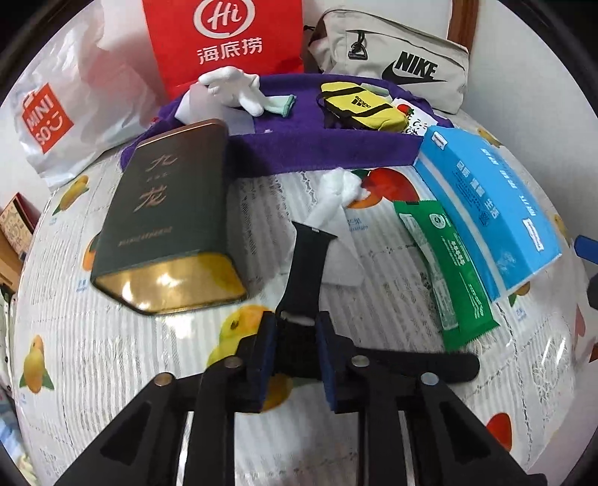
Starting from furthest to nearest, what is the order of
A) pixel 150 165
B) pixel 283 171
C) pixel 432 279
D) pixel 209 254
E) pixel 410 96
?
pixel 410 96 → pixel 283 171 → pixel 432 279 → pixel 150 165 → pixel 209 254

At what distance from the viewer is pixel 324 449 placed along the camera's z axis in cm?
9.3

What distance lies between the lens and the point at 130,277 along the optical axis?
0.284 feet

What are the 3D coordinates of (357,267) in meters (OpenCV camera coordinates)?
(0.041, 0.005, 0.148)

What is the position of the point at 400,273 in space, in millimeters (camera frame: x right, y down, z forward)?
(73, 10, 147)

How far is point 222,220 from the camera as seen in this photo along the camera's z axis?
0.098 meters

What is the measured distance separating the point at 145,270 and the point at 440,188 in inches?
9.00

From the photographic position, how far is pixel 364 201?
0.180 meters

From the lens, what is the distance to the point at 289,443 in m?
0.095

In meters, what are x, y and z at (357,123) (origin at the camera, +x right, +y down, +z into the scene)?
(0.063, -0.135, 0.194)

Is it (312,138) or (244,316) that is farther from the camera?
(312,138)

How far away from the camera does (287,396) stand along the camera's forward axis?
4.31 inches

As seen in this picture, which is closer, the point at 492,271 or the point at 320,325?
the point at 320,325

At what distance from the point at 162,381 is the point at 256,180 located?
17.1 cm

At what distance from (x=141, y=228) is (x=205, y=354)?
8.0cm

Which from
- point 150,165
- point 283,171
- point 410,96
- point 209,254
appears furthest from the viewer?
point 410,96

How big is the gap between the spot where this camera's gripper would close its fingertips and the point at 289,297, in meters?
0.014

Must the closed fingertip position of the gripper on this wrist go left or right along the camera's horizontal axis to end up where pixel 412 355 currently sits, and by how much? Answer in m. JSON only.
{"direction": "right", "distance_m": 0.070}

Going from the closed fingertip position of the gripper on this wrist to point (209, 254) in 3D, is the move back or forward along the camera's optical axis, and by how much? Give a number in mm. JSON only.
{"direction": "back", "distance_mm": 44}

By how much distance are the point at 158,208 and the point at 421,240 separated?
175mm

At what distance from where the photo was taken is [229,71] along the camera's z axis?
0.157m

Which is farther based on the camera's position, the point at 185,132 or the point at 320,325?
the point at 185,132

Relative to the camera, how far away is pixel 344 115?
19.9cm

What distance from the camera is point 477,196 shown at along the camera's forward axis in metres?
0.129

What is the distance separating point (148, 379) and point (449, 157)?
0.915ft

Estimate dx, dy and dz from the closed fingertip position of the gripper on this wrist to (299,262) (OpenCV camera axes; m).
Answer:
(0.003, -0.033, 0.018)

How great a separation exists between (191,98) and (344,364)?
26.4cm
